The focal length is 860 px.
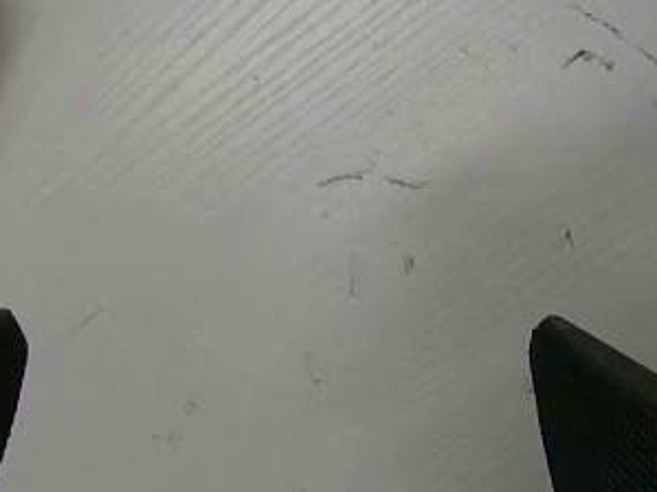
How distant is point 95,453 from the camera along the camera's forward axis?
33.2 centimetres

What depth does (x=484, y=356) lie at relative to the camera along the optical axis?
283 millimetres

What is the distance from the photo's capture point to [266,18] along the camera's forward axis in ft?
0.946

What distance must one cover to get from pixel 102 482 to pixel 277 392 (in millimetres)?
85

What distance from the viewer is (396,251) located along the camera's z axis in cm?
28.6

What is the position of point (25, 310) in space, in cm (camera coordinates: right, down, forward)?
(-11.8, 2.5, 33.3)

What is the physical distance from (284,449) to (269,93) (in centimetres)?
12.6

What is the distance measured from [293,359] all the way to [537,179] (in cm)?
10.3

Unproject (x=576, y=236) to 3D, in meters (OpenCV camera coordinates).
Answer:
(0.077, -0.003, 0.269)

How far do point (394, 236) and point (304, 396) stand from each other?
0.217ft

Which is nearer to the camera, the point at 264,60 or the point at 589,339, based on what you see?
the point at 589,339

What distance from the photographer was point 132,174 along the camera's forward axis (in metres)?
0.311

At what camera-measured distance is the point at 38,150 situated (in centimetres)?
32.1

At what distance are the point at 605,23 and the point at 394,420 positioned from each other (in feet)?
0.475

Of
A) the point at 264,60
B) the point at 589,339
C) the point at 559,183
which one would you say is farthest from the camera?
the point at 264,60

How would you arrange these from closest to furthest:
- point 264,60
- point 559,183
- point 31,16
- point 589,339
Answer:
point 589,339, point 559,183, point 264,60, point 31,16

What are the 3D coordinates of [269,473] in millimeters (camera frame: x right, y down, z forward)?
(-22, 82, 311)

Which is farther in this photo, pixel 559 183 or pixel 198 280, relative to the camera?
pixel 198 280

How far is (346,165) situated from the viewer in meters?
0.287

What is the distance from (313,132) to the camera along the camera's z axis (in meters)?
0.289

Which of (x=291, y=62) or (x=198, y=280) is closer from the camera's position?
(x=291, y=62)

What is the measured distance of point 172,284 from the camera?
0.312 meters

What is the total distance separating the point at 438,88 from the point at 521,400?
0.104 metres
